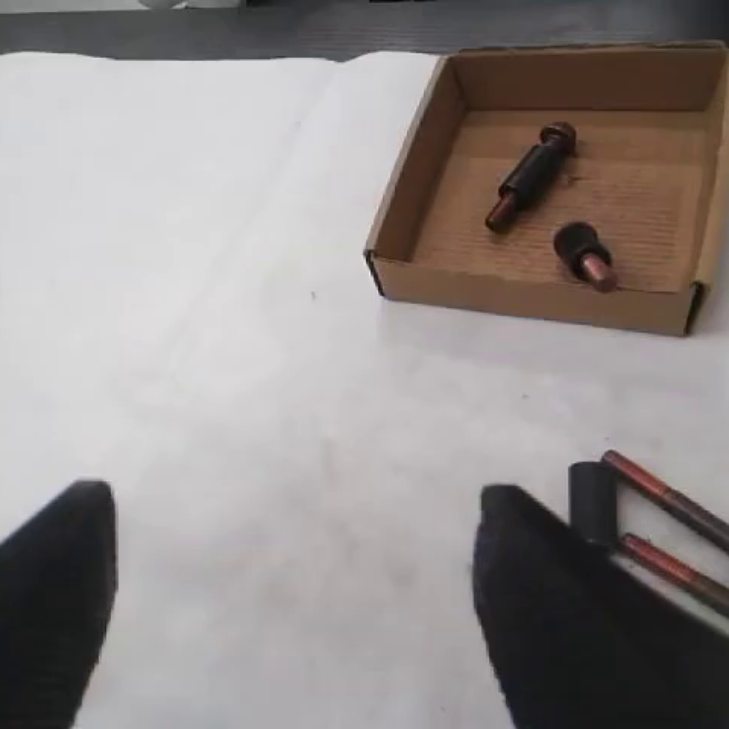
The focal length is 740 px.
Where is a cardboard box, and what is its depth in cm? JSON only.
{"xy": [650, 110], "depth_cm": 42.0}
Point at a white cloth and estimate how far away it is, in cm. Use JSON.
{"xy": [184, 340], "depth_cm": 43.0}
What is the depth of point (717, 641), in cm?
7.6
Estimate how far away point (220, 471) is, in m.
0.374
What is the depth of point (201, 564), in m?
0.349
